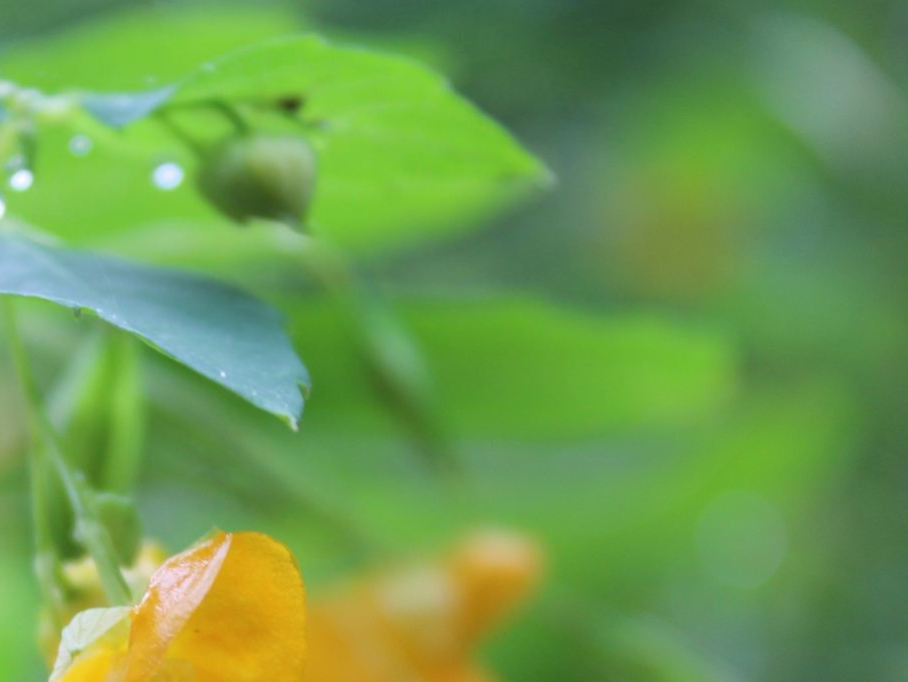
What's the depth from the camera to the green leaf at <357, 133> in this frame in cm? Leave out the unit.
14.3
